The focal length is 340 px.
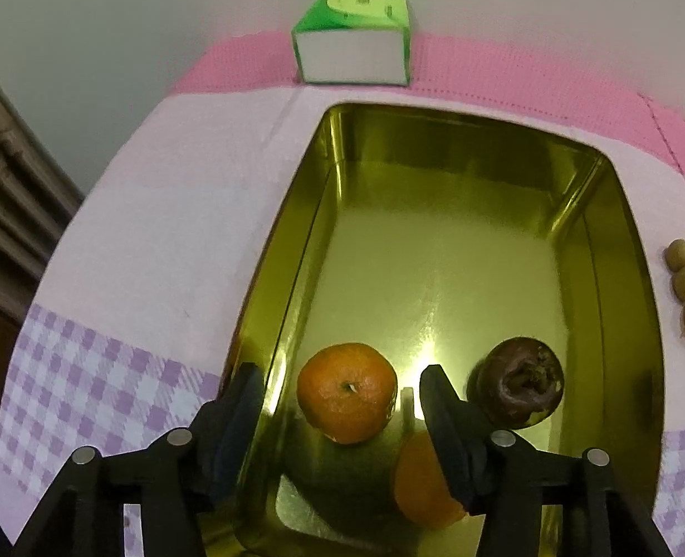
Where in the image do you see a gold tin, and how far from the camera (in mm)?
(633, 305), 122 mm

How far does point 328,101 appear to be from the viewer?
0.256 m

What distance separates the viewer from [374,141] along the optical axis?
19.9cm

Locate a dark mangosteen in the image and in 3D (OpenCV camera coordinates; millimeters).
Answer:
[518, 379], at (73, 42, 124)

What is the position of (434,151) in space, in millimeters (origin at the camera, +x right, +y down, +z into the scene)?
(56, -78, 195)

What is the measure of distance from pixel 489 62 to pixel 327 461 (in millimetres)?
374

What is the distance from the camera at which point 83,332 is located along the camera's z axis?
0.572ft

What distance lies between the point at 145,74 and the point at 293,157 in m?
0.424

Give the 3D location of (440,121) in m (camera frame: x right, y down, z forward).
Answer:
(0.056, -0.089, 0.175)

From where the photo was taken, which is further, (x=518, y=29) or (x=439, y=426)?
(x=518, y=29)

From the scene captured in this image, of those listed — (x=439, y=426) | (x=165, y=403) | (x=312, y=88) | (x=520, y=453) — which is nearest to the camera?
(x=520, y=453)

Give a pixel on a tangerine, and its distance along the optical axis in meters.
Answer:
(347, 392), 0.120 meters

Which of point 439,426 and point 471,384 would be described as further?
point 471,384

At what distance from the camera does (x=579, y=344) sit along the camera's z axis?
5.88 inches

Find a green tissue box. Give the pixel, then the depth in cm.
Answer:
(351,37), 22.6 cm

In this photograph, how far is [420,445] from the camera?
0.375 ft

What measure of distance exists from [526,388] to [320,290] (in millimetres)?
109

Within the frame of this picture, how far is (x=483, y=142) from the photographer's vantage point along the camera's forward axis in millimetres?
179

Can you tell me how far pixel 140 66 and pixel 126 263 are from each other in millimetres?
428

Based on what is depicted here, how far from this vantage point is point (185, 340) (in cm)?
16.7

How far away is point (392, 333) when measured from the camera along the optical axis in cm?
16.3
